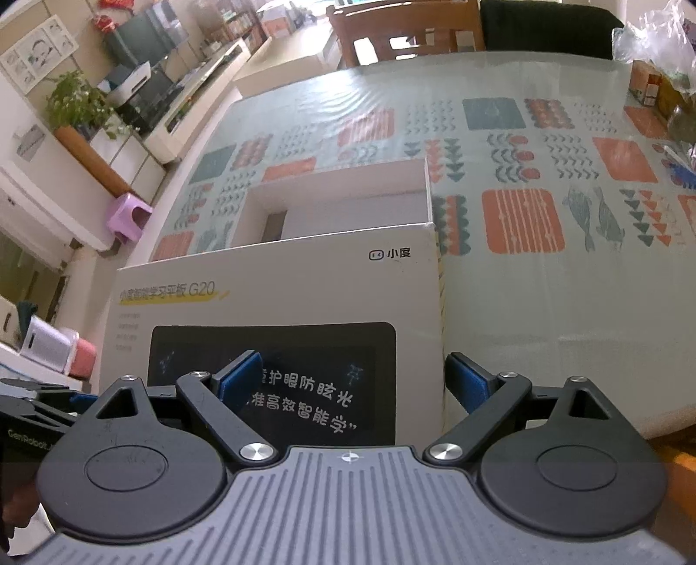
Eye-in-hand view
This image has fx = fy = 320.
what is distance of the table seen at column 543, row 144 to the camera
A. 15.8 cm
B. 25.2 cm
C. 40.1 cm
Answer: C
Can you tell how far the surface at column 418, row 134 is from the camera?
A. 47.8 cm
B. 177.4 cm
C. 92.1 cm
Answer: A
Check which of the surface at column 263, row 142 and the surface at column 316, row 44 is farther from the camera.
A. the surface at column 263, row 142
B. the surface at column 316, row 44
Answer: B
